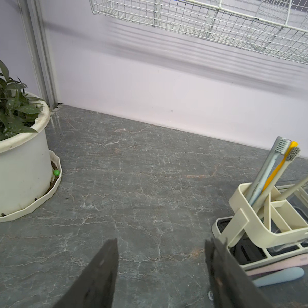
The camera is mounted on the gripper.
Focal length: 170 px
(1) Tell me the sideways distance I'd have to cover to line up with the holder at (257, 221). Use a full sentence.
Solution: The lateral offset of the holder at (257, 221) from the gripper fingertips is 13.1 cm right.
